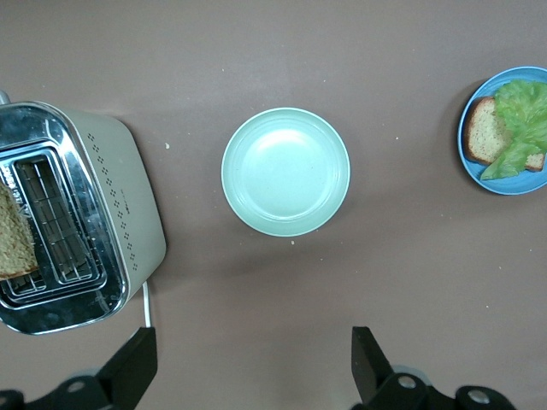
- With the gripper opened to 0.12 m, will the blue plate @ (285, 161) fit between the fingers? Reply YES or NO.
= NO
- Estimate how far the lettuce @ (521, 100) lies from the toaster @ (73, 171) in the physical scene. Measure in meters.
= 0.616
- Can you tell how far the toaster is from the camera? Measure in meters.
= 0.341
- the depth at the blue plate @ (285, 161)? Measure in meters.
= 0.525
